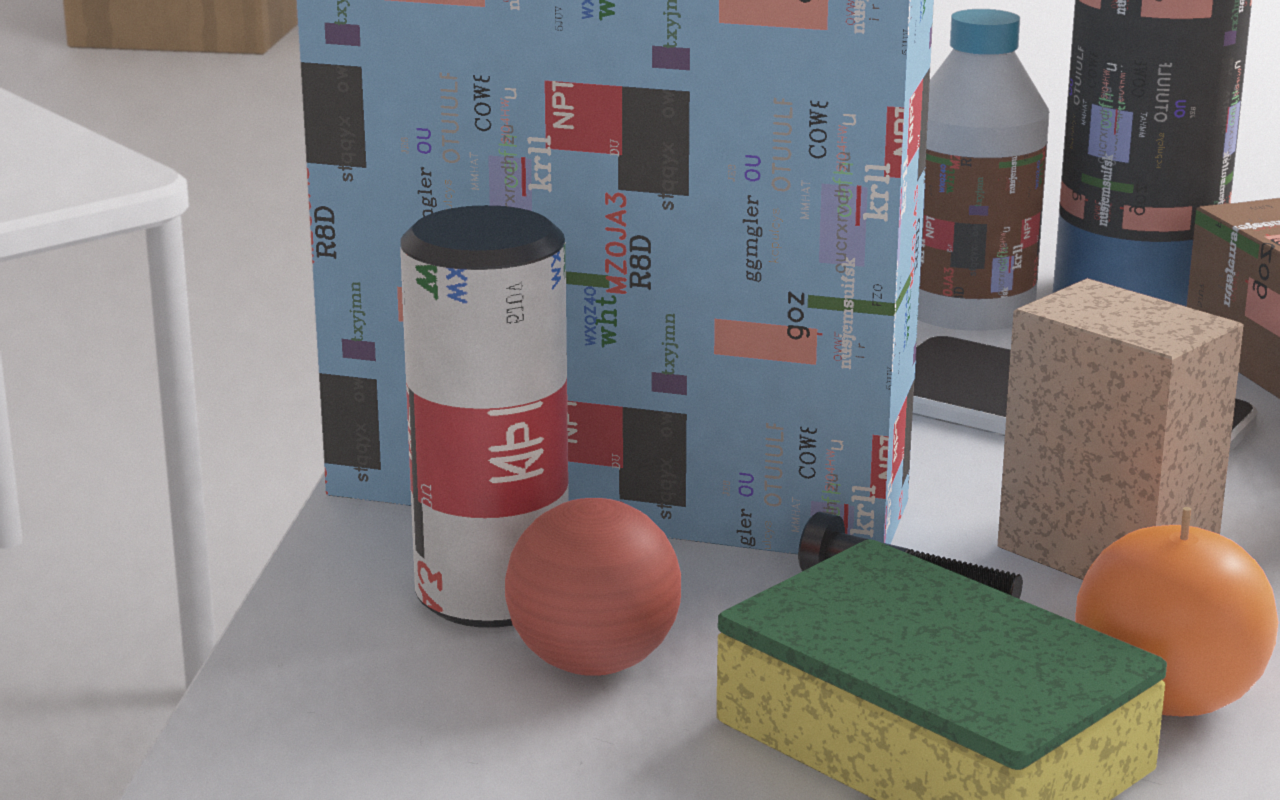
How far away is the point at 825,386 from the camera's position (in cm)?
79.1

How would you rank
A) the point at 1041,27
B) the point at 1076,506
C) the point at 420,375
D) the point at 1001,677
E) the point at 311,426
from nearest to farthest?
1. the point at 1001,677
2. the point at 420,375
3. the point at 1076,506
4. the point at 1041,27
5. the point at 311,426

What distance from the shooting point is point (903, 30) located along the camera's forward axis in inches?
28.96

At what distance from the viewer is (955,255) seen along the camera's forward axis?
100.9 centimetres

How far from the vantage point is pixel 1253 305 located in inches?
37.70

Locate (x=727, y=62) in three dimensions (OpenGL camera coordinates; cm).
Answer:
(2.9, 11.1, -75.6)

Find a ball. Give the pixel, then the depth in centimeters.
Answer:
[593, 586], 70.8 centimeters

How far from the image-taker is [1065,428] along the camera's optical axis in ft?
2.581

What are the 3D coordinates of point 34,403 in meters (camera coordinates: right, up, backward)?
(-0.672, -0.004, -2.544)

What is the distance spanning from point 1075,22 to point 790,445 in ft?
1.006

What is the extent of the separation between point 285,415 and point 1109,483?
181.8cm

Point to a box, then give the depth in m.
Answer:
(1113, 421), 0.772 m

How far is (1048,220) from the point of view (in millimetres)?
1162

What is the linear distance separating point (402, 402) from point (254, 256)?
2.200 metres

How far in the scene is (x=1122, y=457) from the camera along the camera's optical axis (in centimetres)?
77.3

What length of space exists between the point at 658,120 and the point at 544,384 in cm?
10.1

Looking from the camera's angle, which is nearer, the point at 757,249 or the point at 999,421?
the point at 757,249

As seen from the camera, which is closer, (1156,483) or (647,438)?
(1156,483)

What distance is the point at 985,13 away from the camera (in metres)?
1.001
